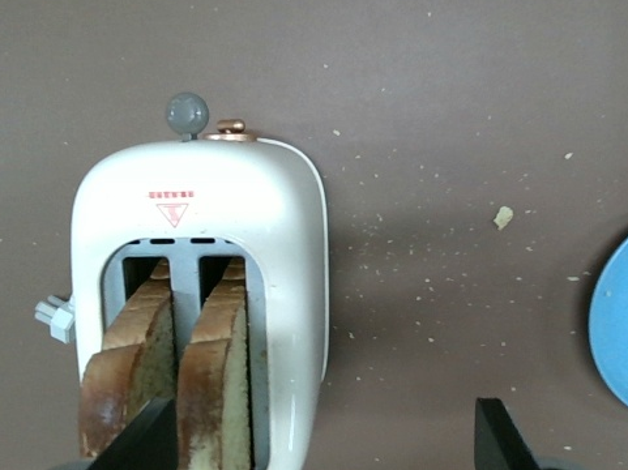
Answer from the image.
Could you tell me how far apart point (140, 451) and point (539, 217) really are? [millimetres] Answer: It's about 375mm.
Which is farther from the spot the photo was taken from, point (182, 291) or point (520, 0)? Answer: Point (520, 0) is farther.
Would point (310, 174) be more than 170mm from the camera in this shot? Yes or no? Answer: Yes.
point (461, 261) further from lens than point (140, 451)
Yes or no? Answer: Yes.
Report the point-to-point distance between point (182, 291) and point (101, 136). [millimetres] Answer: It's about 212mm.
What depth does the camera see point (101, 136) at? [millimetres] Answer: Its depth is about 431mm.
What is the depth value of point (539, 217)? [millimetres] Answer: Somewhere near 415mm.
